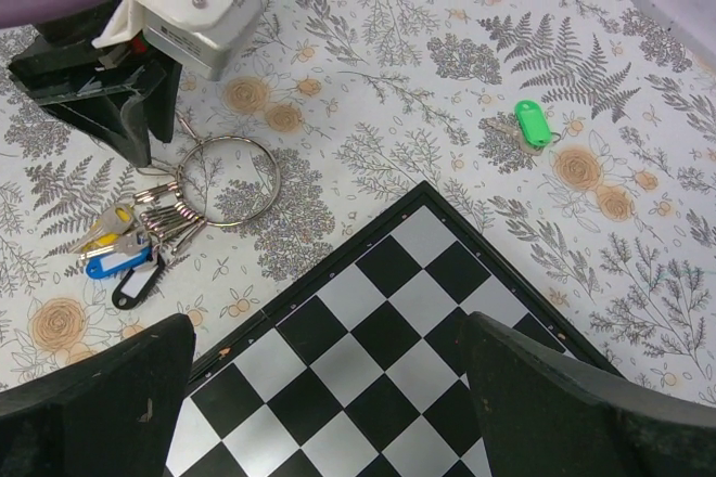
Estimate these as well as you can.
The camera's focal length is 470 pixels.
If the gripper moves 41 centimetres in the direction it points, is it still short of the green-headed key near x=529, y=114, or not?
nope
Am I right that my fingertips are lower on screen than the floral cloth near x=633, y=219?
yep
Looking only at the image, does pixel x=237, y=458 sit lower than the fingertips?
yep
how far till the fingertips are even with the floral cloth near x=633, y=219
approximately 18.8 centimetres
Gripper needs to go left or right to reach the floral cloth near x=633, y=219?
right
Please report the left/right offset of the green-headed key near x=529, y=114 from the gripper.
right: 17.3 centimetres
